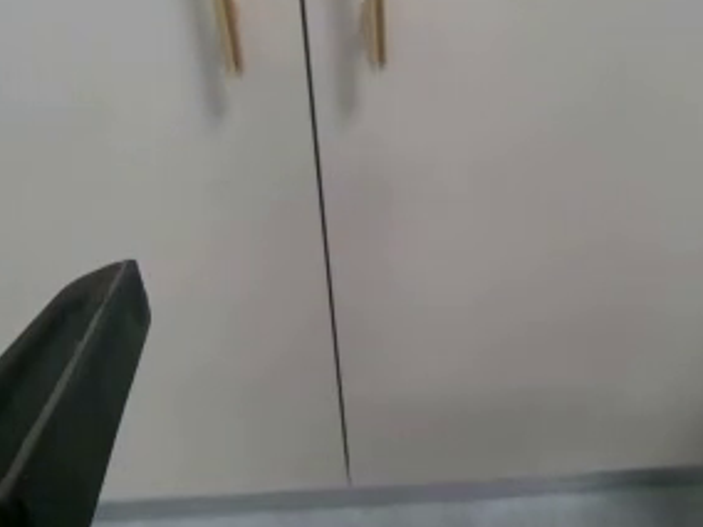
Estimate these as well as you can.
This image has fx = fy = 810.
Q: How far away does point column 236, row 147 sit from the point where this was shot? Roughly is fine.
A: It's about 51 centimetres away.
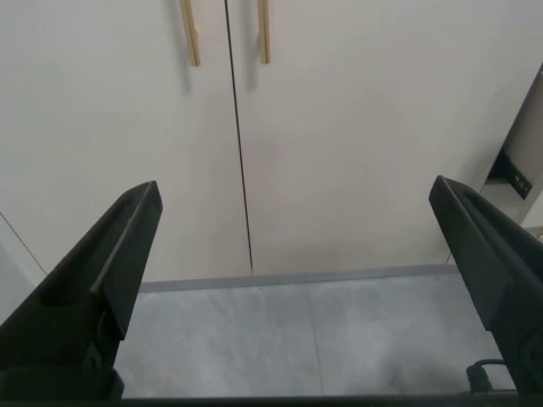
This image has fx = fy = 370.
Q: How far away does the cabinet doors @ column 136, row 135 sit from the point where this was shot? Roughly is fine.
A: It's about 49 centimetres away.
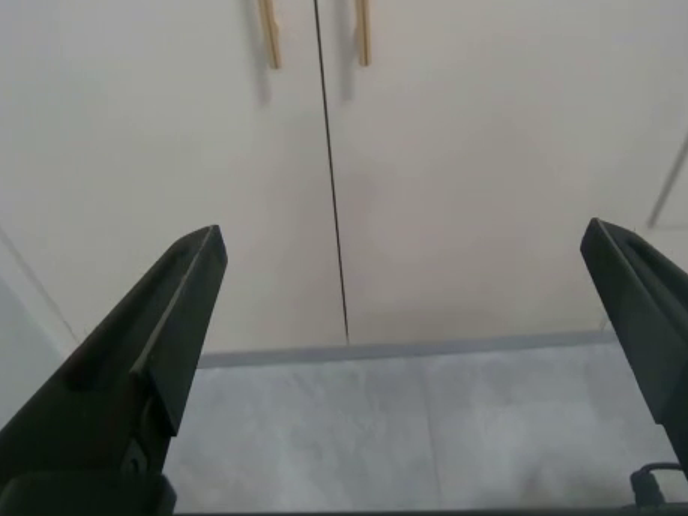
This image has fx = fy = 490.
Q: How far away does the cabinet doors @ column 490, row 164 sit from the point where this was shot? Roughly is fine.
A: It's about 53 centimetres away.
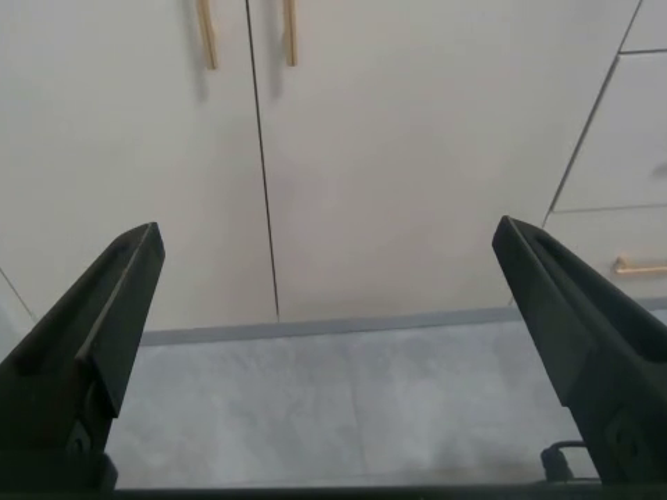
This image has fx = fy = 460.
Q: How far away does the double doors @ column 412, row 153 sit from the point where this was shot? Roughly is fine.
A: It's about 57 centimetres away.
